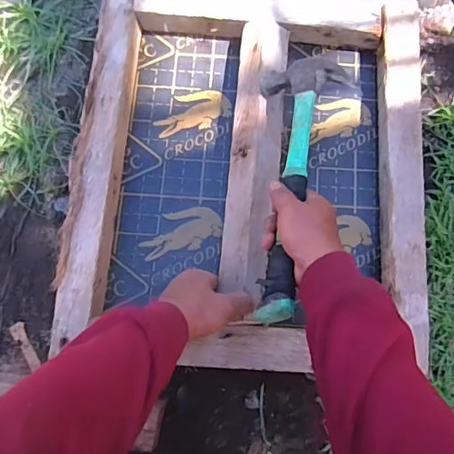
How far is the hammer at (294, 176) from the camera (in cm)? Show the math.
Edges: (326, 55), (255, 320)
Actual span across the view ≈ 29.2 cm
Apparent span = √((326 − 255)² + (320 − 55)²) = 274 px
Focal length ≈ 490 px
Depth = focal length × actual span ÷ apparent span = 490 × 29.2 ÷ 274 = 52.2 cm
